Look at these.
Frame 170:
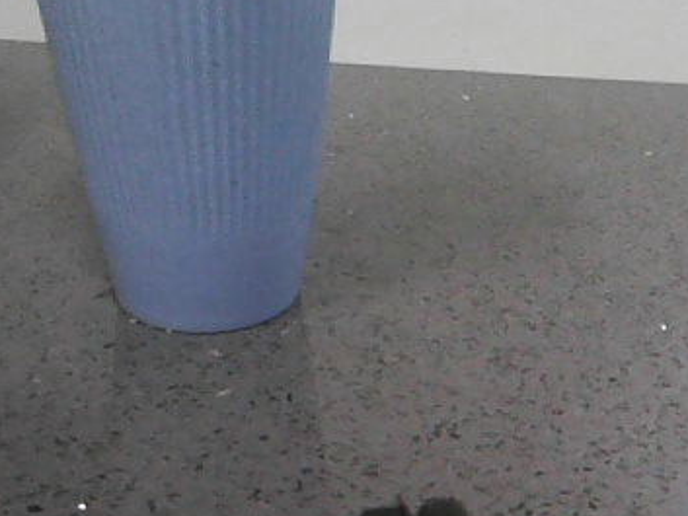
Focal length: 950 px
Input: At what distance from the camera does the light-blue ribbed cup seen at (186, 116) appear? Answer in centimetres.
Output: Roughly 24.5 cm
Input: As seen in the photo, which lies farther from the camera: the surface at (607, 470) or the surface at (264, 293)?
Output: The surface at (264, 293)
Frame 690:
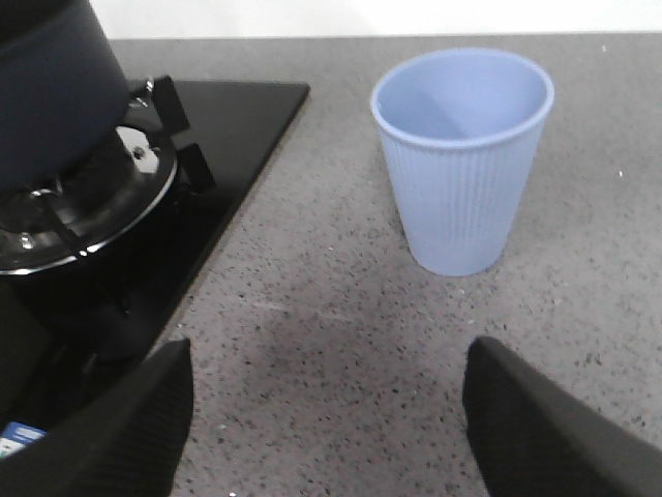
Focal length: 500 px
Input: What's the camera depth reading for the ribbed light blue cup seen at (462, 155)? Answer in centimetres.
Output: Roughly 21.8 cm
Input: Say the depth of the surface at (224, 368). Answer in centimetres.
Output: Roughly 28.1 cm
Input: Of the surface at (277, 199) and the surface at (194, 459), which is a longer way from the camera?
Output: The surface at (277, 199)
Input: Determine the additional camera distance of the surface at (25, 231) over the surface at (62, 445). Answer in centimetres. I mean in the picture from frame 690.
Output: Roughly 28.3 cm
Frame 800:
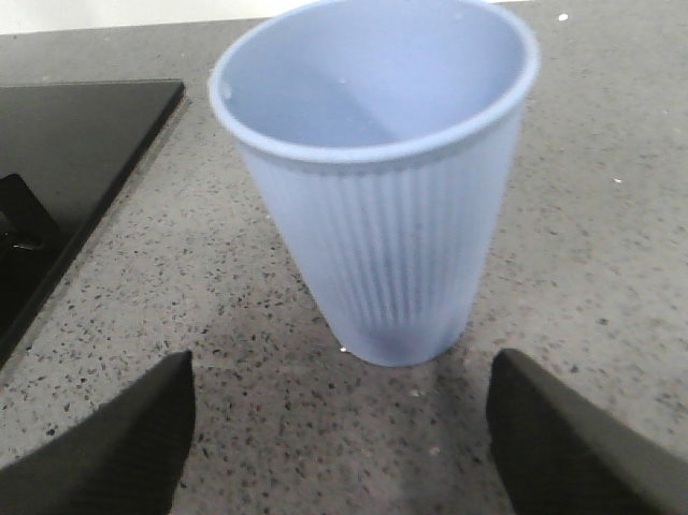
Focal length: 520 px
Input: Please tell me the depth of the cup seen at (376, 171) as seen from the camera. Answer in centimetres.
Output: Roughly 11.3 cm
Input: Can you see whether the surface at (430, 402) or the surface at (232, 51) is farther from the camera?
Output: The surface at (430, 402)
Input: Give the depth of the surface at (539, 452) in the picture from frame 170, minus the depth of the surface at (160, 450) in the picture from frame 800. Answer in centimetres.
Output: 14.0 cm
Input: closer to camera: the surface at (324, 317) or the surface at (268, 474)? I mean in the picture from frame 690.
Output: The surface at (268, 474)
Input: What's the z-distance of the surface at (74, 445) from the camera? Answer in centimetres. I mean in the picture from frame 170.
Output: Roughly 23.6 cm
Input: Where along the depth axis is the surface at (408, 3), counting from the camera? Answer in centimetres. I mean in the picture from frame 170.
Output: Roughly 54.6 cm
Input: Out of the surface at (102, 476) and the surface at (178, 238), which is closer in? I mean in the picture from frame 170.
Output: The surface at (102, 476)
